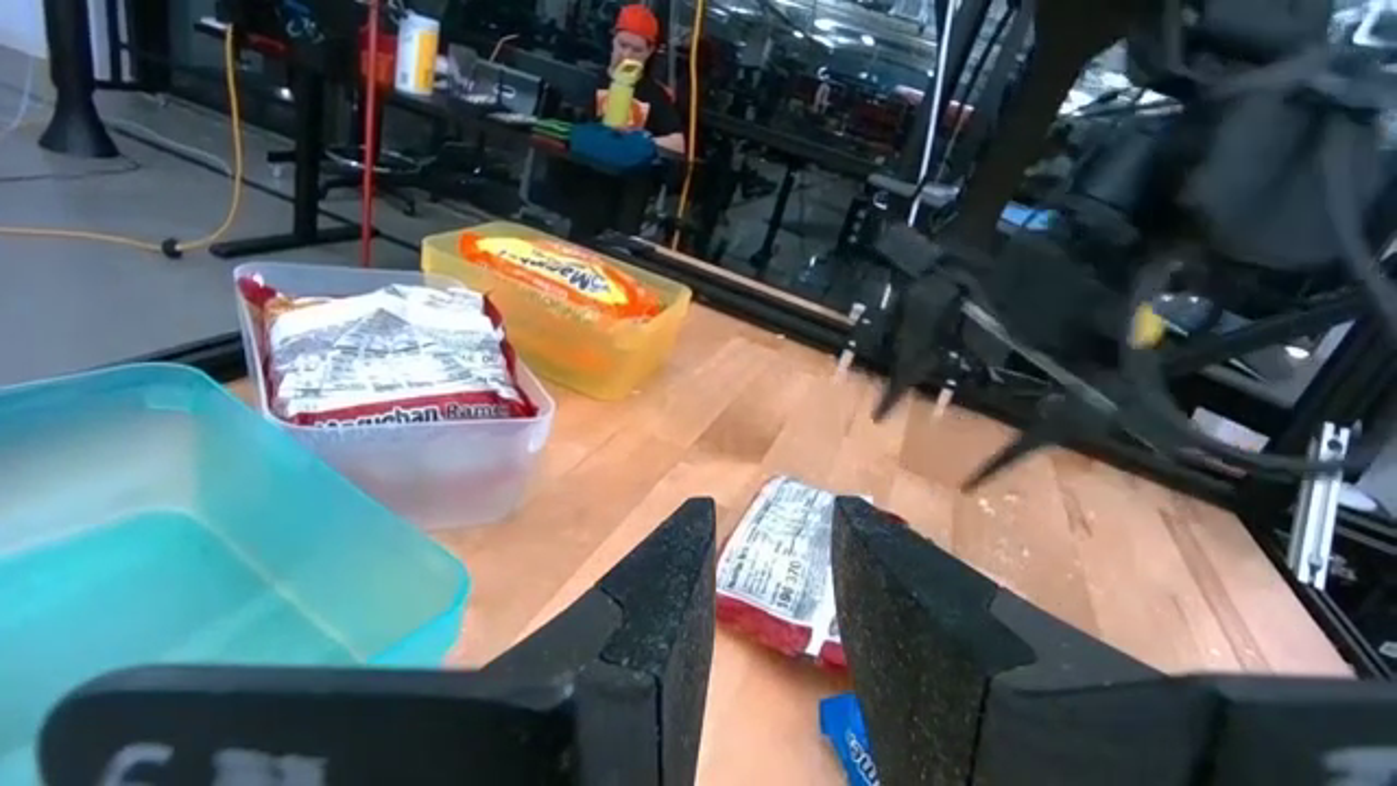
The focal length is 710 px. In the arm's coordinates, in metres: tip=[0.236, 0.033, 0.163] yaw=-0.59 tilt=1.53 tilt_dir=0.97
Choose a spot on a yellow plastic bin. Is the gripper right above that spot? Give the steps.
Yellow plastic bin: pixel (599, 359)
Where the gripper would land: below the picture
Offset right in the picture ~ -0.051 m
Offset up in the picture ~ 0.378 m
Picture right, in the arm's axes = (cos(yaw), sin(yaw)) = (cos(-0.59), sin(-0.59)) = (0.831, -0.556)
Picture up, in the arm's axes = (-sin(yaw), cos(yaw)) = (0.556, 0.831)
Move = offset right * picture right + offset up * picture up = -0.051 * (0.831, -0.556) + 0.378 * (0.556, 0.831) = (0.168, 0.342) m
New position = tip + move = (0.236, 0.033) + (0.168, 0.342) = (0.404, 0.375) m
Distance to move = sqrt(0.168**2 + 0.342**2) = 0.381 m
Lined up (within 0.02 m)? 0.381 >= 0.02, so no
